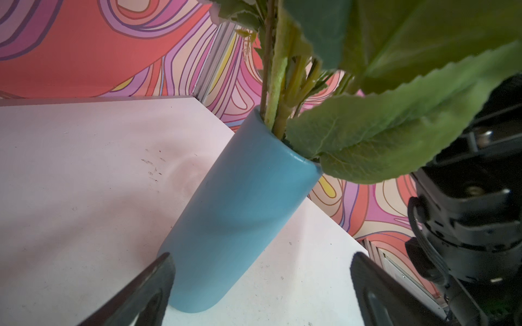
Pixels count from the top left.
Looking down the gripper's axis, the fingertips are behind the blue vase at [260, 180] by 0.04 m.
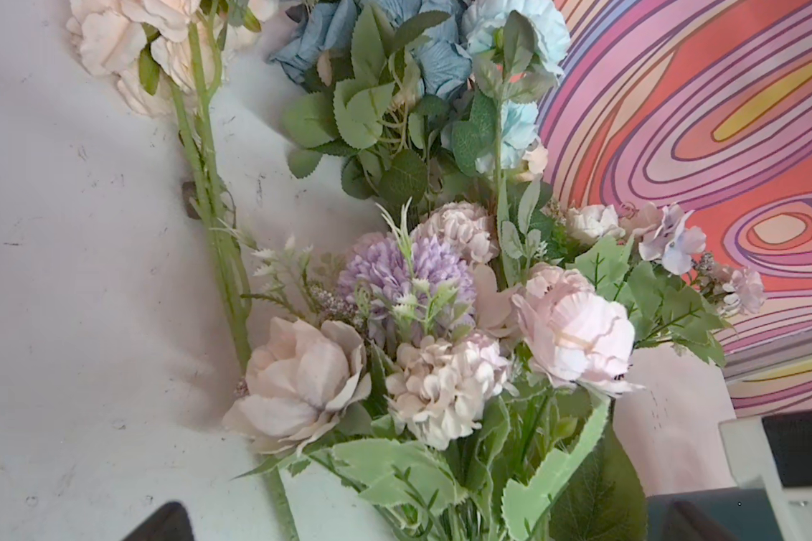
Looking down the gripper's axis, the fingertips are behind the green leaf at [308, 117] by 0.22 m.
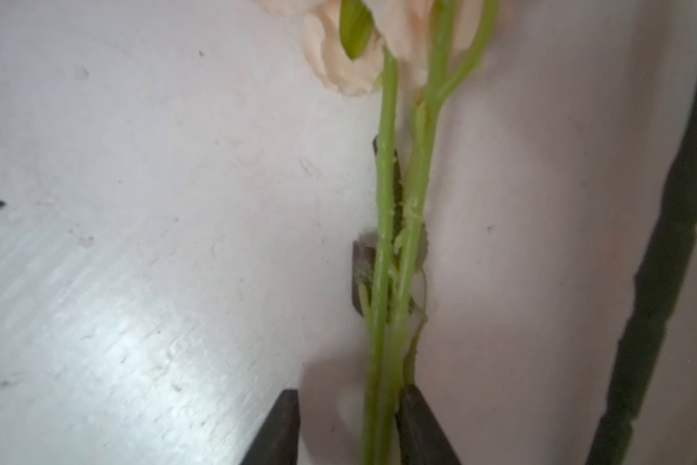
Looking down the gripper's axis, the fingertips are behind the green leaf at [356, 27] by 0.03 m.
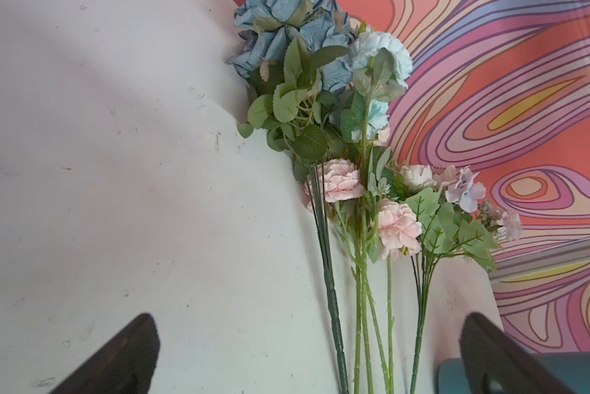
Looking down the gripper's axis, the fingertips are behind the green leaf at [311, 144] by 0.21 m.
